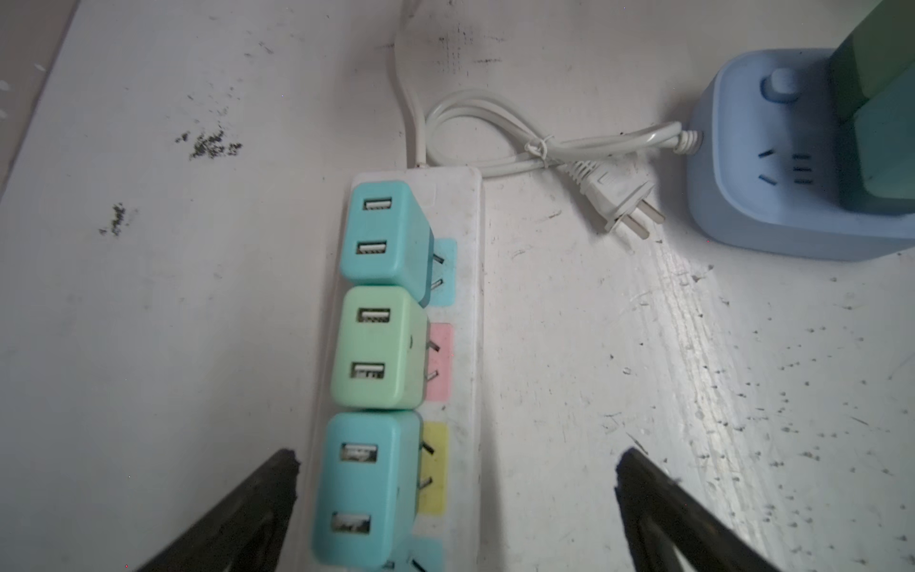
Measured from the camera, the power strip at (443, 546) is thirteen centimetres away.
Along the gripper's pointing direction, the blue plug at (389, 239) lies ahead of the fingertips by six centimetres.
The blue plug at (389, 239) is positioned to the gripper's left.
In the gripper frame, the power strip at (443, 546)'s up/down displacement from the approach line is six centimetres down.
